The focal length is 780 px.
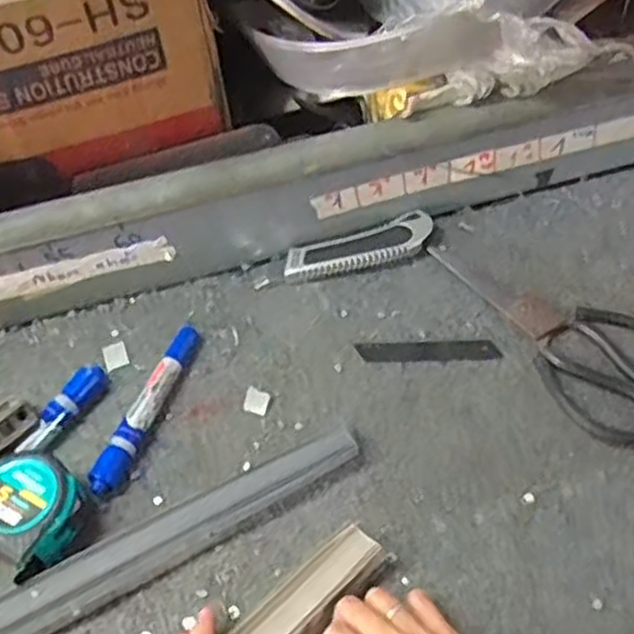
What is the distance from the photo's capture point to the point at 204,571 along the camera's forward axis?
1.581 ft

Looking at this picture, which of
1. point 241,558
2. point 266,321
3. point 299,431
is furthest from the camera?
point 266,321

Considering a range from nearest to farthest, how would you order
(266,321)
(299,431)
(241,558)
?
(241,558) → (299,431) → (266,321)

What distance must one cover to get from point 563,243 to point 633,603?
0.274 metres

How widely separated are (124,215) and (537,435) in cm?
32.4

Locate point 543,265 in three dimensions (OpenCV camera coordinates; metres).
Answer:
(0.174, -0.040, 0.602)

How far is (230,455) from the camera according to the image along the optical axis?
525 millimetres

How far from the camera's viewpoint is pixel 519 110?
593mm

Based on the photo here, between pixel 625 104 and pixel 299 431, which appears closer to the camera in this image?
pixel 299 431

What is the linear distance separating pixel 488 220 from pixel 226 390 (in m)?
0.253

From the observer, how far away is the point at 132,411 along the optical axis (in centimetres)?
53.5

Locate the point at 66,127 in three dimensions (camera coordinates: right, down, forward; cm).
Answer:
(-18.6, -14.1, 58.6)

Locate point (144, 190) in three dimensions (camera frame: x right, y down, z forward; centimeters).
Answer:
(-12.2, -9.0, 55.8)

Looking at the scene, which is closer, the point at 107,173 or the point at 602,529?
the point at 602,529

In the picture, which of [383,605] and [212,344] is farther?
[212,344]

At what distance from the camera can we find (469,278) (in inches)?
23.57

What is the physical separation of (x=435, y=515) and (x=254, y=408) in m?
0.143

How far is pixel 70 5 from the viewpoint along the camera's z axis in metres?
0.514

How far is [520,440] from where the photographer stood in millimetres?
523

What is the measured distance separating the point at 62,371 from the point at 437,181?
31.6 cm

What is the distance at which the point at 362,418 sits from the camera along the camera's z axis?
53.5 cm

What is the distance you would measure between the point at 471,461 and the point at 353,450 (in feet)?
0.257

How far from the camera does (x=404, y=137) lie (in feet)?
1.914
